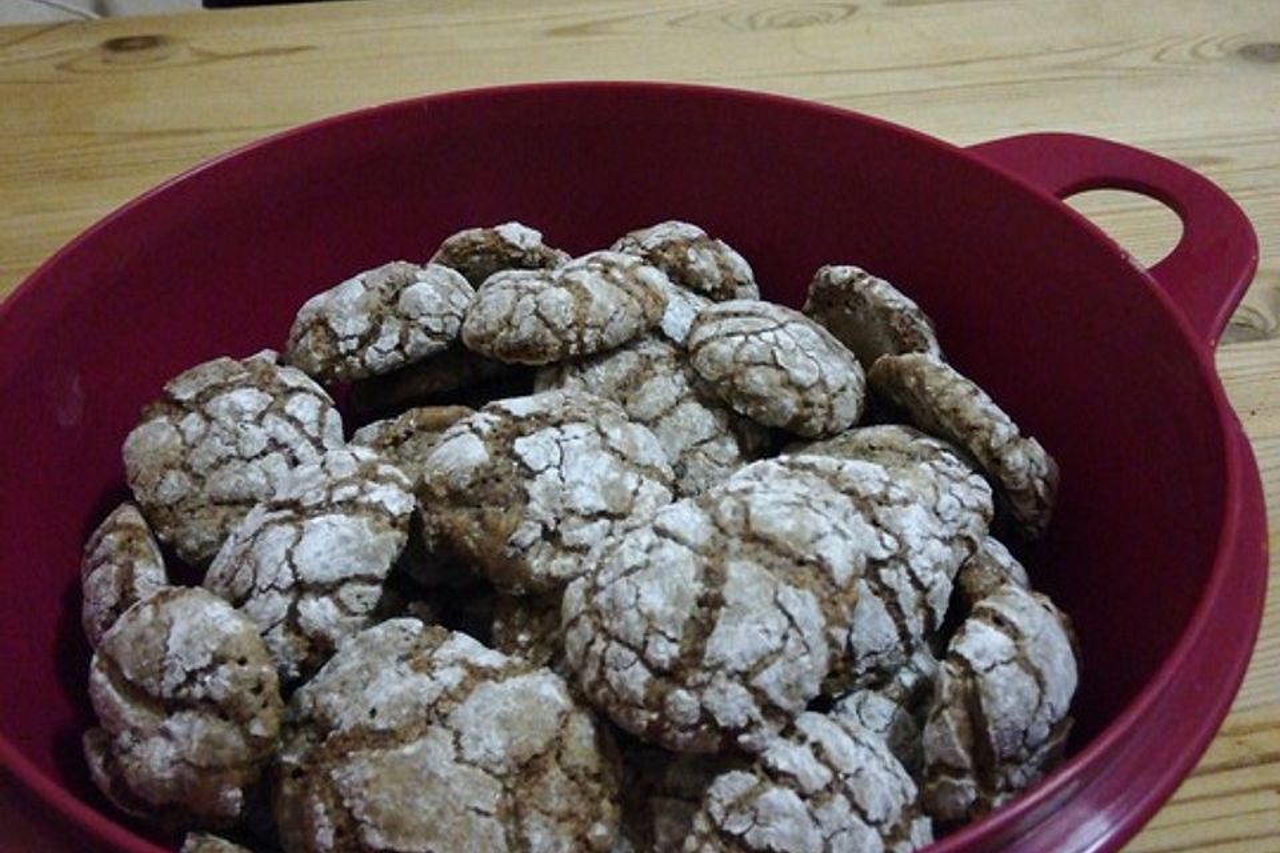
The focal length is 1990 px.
(1) how much farther is the red bowl handle near column 1170, row 184 compared to the crinkle cookie near column 695, row 635
A: 3.7 inches B: 7.2 inches C: 13.9 inches D: 1.9 inches
Solution: A
(2) What's the camera depth reading for the spot at column 811, row 152?
A: 19.5 inches B: 30.5 inches C: 47.6 inches D: 74.4 inches
Solution: A
(3) What's the distance from my viewpoint to the spot at column 487, row 540?
A: 8.5 inches B: 4.5 inches C: 16.0 inches
Solution: C
(4) Give the depth of the spot at column 244, row 263 relative to the camera.
A: 34.9 inches B: 19.2 inches
Solution: B
(5) Find the distance between the spot at column 168, row 713 and the camera.
A: 15.0 inches B: 4.2 inches C: 7.9 inches
Solution: A
